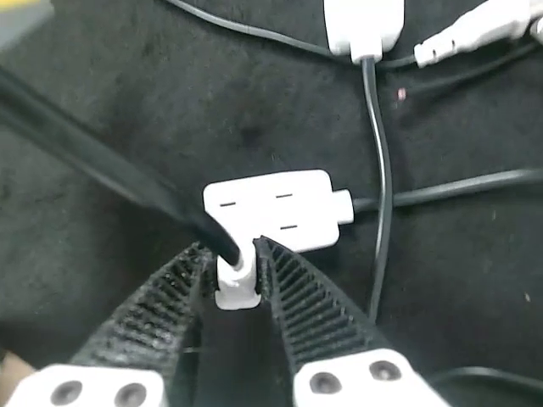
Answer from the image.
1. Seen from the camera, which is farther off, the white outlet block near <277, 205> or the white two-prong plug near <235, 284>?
the white outlet block
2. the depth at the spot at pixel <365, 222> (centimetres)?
Around 15.7 cm.
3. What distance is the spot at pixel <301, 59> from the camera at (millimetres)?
Roughly 172 mm from the viewpoint.
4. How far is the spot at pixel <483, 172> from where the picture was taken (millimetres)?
152 mm from the camera.
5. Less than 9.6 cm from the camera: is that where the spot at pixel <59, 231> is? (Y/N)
N
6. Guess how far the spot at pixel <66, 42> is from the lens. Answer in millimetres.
It's 195 mm away.
